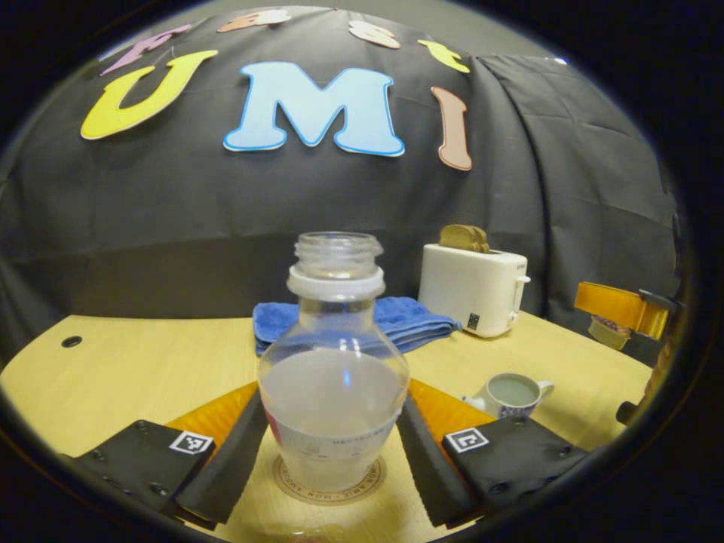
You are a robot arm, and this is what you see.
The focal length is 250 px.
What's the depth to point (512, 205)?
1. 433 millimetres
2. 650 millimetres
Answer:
2
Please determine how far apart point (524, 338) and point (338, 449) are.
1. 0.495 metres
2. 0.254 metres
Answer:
1
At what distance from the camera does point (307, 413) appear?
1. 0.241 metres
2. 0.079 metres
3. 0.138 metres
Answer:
2
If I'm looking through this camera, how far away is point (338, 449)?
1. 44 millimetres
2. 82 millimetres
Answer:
2
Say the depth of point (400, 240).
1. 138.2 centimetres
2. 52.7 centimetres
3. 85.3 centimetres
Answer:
2
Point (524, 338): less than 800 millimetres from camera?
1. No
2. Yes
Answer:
2
